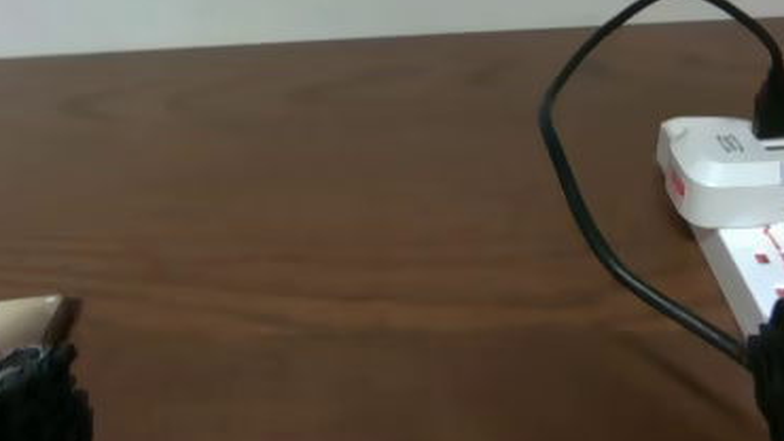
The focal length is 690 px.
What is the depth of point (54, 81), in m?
0.59
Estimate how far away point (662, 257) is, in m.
0.35
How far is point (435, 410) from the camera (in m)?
0.28
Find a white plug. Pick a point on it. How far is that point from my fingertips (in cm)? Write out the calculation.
Where the fingertips would meet: at (388, 385), depth ~ 9.5 cm
White plug: at (742, 181), depth ~ 31.3 cm
Ahead = object depth - fingertip depth = 31.3 - 9.5 = 21.8 cm
Right of the fingertips ~ 16.2 cm
Down from the fingertips ~ -1.3 cm
Straight-line distance = sqrt(ahead**2 + right**2 + down**2) = sqrt(21.8**2 + 16.2**2 + (-1.3)**2) = 27.2 cm
